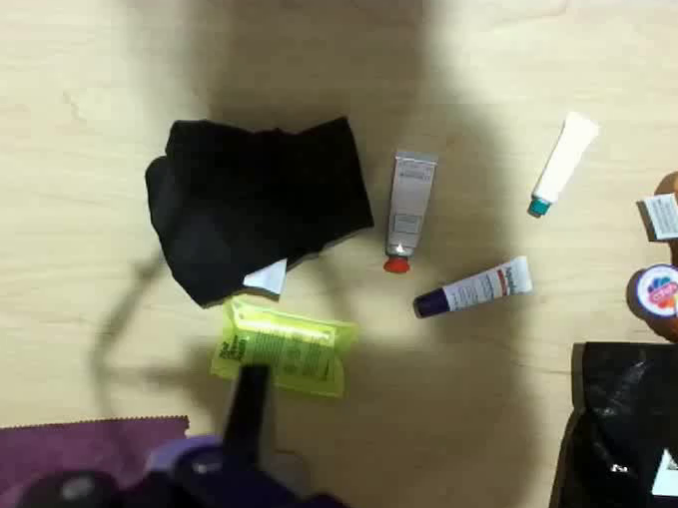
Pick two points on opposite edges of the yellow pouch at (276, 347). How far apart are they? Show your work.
Real size ≈ 8.7 cm
Edges: (223, 335), (342, 362)
Size in the image = √((342 − 223)² + (362 − 335)²) = 122 px
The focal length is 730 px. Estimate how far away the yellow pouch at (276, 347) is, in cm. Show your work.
Distance = focal length × real size ÷ size in the image = 730 × 8.7 ÷ 122 = 52.1 cm
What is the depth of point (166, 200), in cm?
46.2
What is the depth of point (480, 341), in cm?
54.6
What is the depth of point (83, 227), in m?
0.502
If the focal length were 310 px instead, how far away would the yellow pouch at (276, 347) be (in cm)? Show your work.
Distance = focal length × real size ÷ size in the image = 310 × 8.7 ÷ 122 = 22.1 cm
